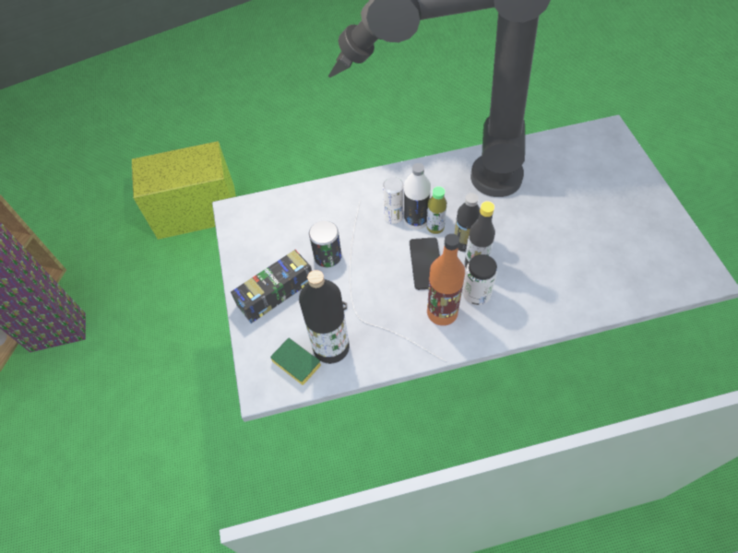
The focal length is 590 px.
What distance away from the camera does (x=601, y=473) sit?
1.269 meters

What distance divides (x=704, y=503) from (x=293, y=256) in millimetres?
1690

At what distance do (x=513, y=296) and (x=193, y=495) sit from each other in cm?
141.0

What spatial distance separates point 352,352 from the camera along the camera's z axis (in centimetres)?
138.0

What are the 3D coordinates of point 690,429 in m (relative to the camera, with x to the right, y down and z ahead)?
(0.601, 0.285, 1.095)

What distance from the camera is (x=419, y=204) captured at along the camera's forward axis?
1474mm

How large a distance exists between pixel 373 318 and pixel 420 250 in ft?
0.751

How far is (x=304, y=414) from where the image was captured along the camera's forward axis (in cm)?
226.3

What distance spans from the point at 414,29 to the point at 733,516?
1.936 metres

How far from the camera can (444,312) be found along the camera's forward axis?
4.437ft

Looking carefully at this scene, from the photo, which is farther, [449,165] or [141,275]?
[141,275]

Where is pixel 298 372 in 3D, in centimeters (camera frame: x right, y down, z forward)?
(-16.0, 21.9, 132.9)

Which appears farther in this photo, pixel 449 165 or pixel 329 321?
pixel 449 165

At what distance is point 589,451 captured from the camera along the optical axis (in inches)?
40.72

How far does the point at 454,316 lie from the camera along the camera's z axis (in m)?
1.386

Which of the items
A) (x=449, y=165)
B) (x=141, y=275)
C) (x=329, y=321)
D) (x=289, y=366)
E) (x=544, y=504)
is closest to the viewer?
(x=329, y=321)

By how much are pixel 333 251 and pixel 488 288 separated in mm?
388

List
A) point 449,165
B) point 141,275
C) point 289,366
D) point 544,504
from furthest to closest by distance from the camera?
point 141,275 > point 449,165 > point 544,504 > point 289,366

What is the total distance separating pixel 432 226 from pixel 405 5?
0.557m

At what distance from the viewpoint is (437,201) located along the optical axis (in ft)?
4.764

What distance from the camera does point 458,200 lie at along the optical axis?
161.1cm

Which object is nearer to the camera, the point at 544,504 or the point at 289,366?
the point at 289,366

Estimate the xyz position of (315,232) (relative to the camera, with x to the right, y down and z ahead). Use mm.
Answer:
(-132, -107, 1435)
